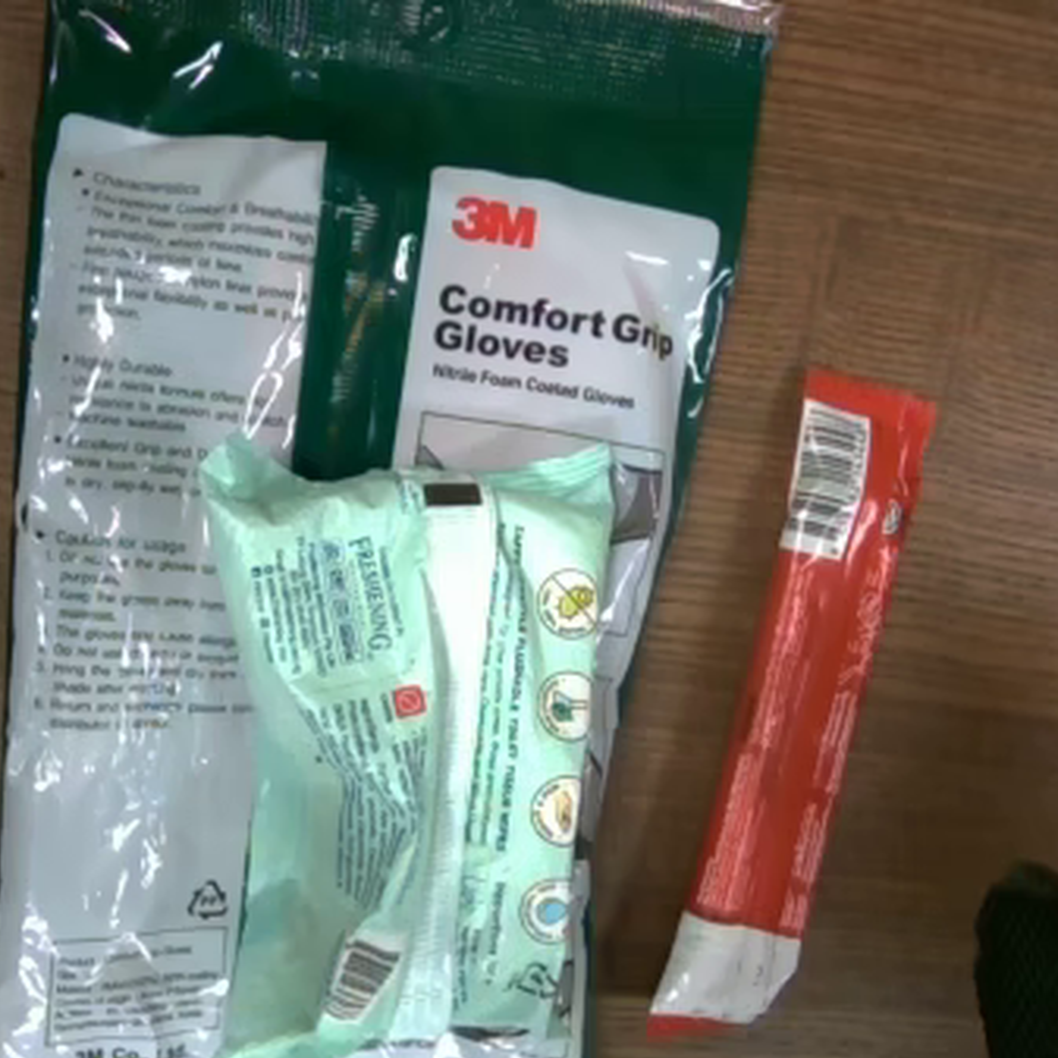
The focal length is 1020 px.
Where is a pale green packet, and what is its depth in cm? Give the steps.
Location: (406, 576)
Endpoints: (406, 471), (409, 1036)
Apparent size = sqrt((409 - 406)^2 + (1036 - 471)^2) = 565 px
True size: about 10.8 cm
Depth = focal length * true size / apparent size = 1020 * 10.8 / 565 = 19.5 cm
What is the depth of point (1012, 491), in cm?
23.5
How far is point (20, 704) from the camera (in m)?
0.194
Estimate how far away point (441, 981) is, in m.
0.190
